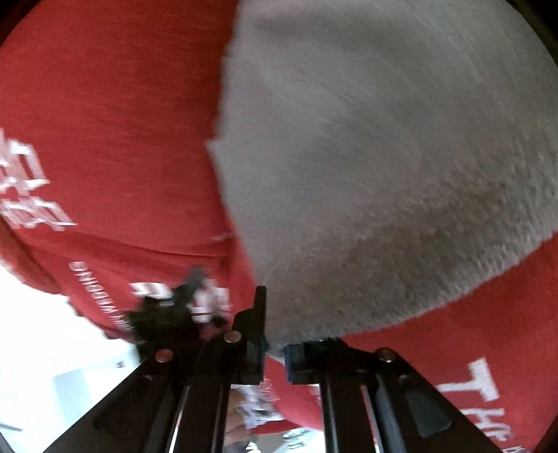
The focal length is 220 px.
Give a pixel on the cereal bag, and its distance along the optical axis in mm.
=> I can't find the cereal bag in this picture.
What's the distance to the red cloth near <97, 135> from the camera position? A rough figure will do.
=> I'd say 181mm.
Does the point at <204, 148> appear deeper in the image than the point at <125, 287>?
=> No
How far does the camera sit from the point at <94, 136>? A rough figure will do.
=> About 180mm.
